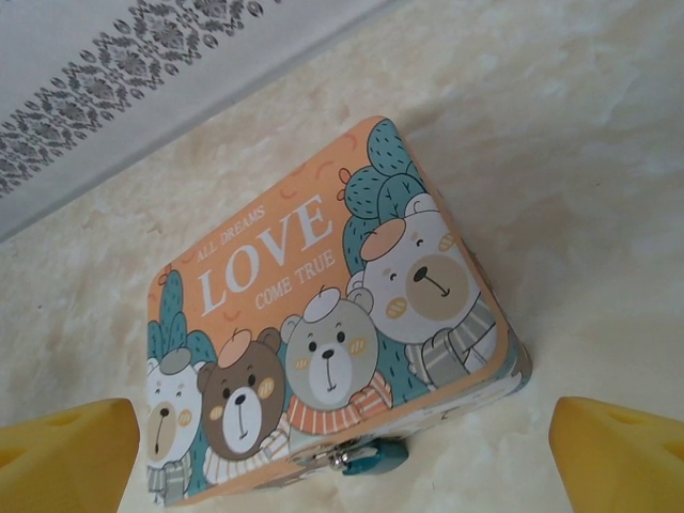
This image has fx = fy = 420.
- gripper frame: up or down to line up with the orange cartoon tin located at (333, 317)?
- Down.
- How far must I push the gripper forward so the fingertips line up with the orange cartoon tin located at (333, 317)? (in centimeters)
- 7.5 centimeters.
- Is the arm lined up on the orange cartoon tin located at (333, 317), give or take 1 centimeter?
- No.
